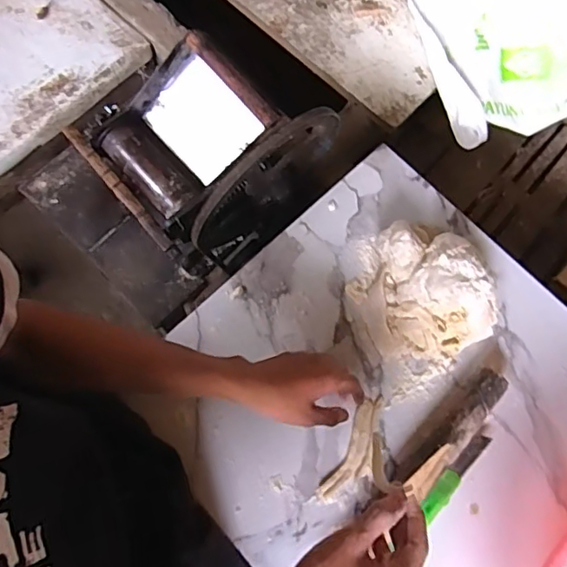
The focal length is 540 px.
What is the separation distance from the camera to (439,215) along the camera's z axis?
0.742 meters

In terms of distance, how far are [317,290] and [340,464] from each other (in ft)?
0.668

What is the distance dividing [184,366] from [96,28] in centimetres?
80.3

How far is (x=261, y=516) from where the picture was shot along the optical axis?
2.095 ft

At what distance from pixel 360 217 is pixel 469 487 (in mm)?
347

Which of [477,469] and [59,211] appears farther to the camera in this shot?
[59,211]

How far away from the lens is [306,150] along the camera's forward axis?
2.392ft

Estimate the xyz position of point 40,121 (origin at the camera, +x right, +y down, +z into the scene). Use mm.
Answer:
(-442, -298, 953)

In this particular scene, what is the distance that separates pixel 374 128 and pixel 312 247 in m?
0.417

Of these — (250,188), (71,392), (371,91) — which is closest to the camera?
(71,392)

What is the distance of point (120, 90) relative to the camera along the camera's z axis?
1.005 metres

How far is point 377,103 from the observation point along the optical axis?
1.007m

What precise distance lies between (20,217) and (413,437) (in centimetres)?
119.7

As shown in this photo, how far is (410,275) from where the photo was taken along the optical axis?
2.198 ft

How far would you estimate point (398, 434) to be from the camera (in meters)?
0.673

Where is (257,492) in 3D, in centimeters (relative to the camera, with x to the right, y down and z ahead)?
(-3.0, 22.8, 64.4)

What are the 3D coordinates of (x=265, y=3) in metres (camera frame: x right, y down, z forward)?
(-0.037, -0.568, 1.030)

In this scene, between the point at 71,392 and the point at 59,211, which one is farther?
the point at 59,211

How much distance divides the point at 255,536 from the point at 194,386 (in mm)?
215

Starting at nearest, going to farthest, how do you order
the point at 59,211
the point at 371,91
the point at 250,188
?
1. the point at 250,188
2. the point at 59,211
3. the point at 371,91

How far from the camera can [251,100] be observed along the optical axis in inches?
25.59

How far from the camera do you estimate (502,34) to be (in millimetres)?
952
